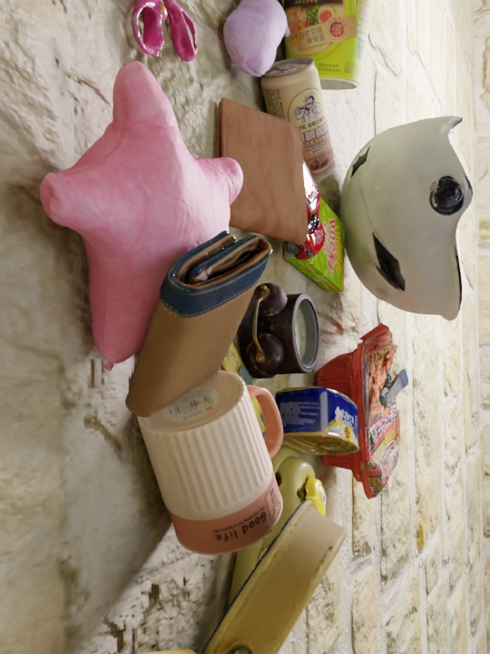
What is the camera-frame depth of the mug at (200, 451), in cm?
60.5
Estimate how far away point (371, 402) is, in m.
0.967
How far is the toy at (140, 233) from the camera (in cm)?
52.6
